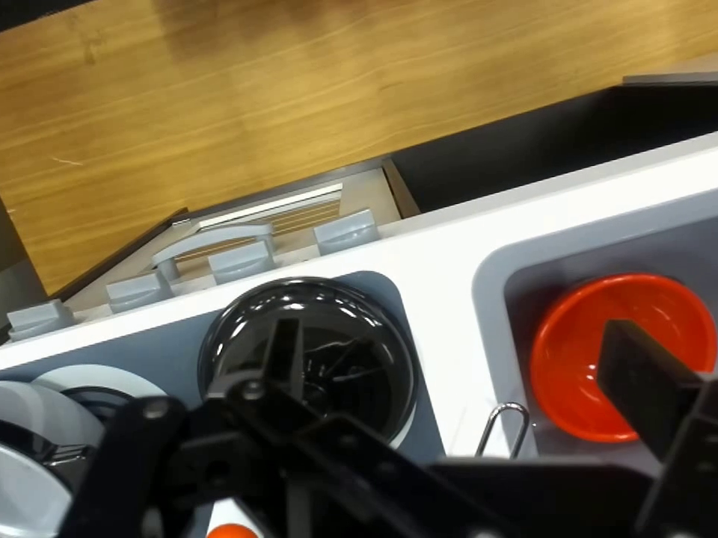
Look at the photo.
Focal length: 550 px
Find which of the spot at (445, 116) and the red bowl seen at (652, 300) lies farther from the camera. the spot at (445, 116)
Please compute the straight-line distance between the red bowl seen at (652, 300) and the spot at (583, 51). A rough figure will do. ~20 inches
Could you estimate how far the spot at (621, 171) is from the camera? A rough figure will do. ~10 inches
